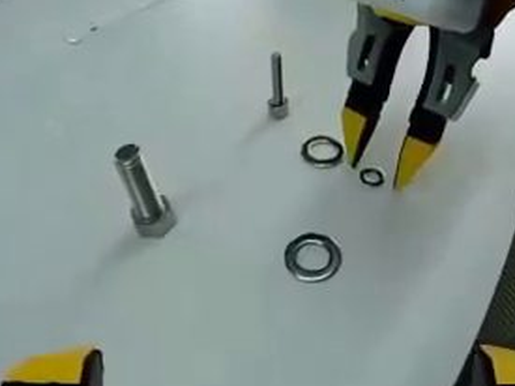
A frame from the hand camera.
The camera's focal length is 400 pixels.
The estimated width of the small steel washer at pixel [311, 276] is 36 mm.
Relative to the camera, the small steel washer at pixel [311, 276] sits at a depth of 243 mm.
